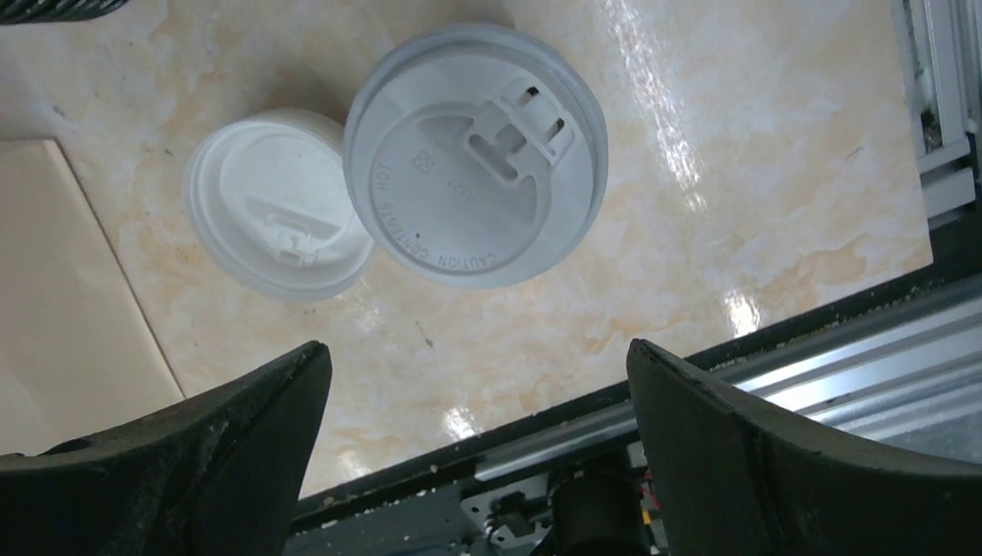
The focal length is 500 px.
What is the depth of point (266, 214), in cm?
24.8
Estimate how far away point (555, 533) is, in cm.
32.8
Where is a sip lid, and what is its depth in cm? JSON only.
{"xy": [475, 132], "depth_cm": 15.2}
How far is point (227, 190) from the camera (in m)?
0.238
